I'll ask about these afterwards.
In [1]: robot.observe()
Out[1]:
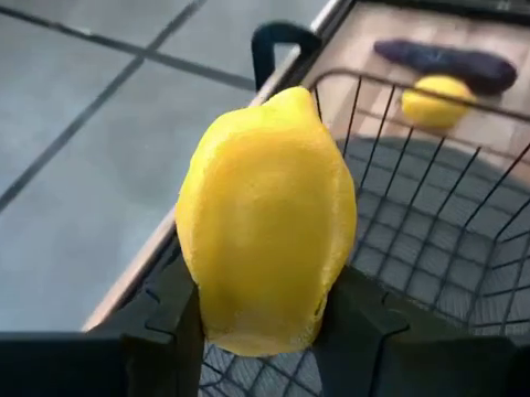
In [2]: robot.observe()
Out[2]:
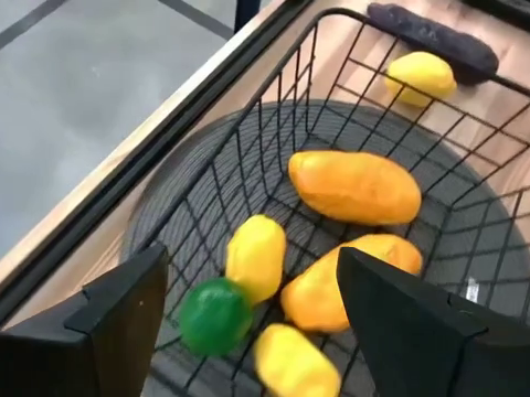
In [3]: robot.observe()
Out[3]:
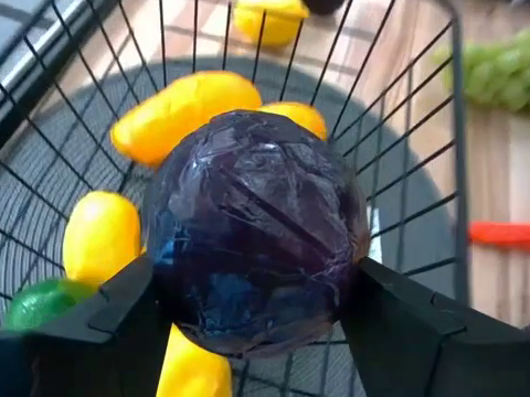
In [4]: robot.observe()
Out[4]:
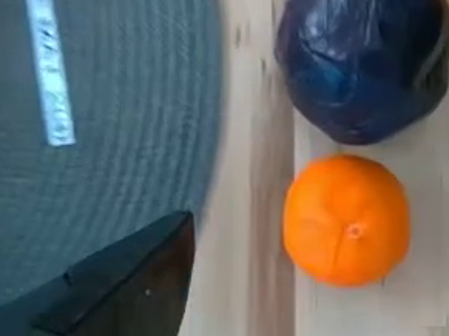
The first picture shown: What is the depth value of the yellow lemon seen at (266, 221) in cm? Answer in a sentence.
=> Looking through the camera, the yellow lemon seen at (266, 221) is about 8.0 centimetres away.
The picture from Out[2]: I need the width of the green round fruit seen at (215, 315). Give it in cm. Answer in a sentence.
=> From the image, the width of the green round fruit seen at (215, 315) is estimated at 5.2 centimetres.
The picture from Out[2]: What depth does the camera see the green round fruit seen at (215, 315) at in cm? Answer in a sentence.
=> The z-distance from the camera to the green round fruit seen at (215, 315) is 23.8 centimetres.
